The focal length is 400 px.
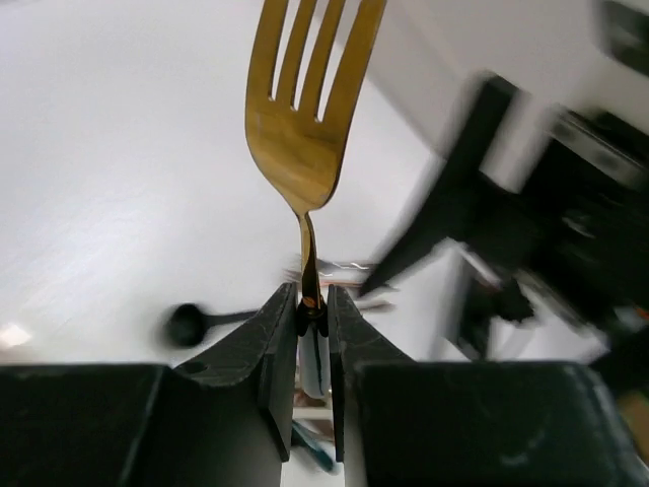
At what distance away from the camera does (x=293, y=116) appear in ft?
0.399

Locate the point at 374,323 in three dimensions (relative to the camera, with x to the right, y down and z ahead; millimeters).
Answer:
(67, 104, 562)

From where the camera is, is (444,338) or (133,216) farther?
(444,338)

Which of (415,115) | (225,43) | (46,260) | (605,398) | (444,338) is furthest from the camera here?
(415,115)

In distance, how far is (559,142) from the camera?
0.182 m

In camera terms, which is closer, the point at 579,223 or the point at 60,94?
the point at 579,223

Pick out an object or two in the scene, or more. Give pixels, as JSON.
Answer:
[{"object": "gold fork", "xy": [305, 101]}]

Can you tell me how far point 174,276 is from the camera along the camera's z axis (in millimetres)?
410

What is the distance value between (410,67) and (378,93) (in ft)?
0.330

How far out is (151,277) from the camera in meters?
0.395

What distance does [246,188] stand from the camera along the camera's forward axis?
50.1cm

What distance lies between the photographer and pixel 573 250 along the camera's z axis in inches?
7.63

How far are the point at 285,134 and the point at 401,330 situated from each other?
20.00 inches

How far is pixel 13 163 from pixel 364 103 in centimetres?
54.3

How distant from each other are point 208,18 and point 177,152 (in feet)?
0.767

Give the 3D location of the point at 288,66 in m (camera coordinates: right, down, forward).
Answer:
(-0.012, -0.057, 0.123)

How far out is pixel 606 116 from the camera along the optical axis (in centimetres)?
16.7

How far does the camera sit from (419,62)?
2.562ft
